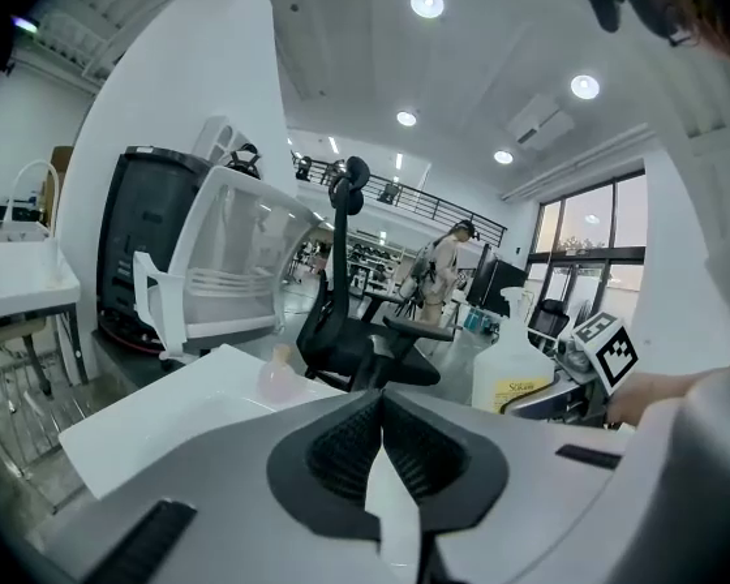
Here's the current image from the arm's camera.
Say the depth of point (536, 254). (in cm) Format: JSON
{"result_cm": 427.8}

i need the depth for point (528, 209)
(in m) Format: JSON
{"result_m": 4.556}

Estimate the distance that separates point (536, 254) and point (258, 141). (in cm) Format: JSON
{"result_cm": 669.3}

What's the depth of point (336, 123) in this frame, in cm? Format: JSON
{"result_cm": 483.4}

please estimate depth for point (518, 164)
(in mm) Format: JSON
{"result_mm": 4067}

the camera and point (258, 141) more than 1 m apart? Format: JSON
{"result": true}

